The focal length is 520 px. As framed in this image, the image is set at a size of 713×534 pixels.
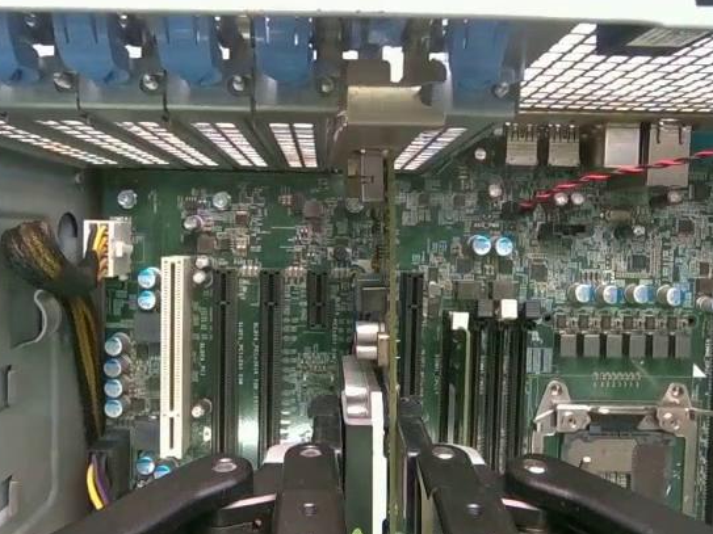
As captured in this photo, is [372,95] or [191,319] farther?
[191,319]

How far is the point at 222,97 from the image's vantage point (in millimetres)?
117

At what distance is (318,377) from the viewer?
232 millimetres

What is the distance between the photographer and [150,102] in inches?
4.59

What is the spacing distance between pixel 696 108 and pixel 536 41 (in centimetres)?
10.7

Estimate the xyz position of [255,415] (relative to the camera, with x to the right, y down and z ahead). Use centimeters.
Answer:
(-4.5, 6.6, 23.1)

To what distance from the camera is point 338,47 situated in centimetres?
11.6

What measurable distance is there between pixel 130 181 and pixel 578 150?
19.3cm

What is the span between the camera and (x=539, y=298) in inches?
9.28

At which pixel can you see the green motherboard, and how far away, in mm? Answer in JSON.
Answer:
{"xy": [311, 273], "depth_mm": 220}

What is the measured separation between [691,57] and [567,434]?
0.538ft

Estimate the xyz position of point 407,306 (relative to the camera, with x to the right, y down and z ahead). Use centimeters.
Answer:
(2.2, 1.7, 22.6)

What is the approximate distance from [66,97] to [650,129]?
0.20m

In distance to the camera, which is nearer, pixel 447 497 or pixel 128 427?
pixel 447 497

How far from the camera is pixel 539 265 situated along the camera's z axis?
0.23 meters

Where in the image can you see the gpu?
(365, 366)

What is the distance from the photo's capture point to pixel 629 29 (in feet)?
0.31

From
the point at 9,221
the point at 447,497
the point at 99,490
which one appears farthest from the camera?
the point at 99,490

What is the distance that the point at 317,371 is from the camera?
23.2cm
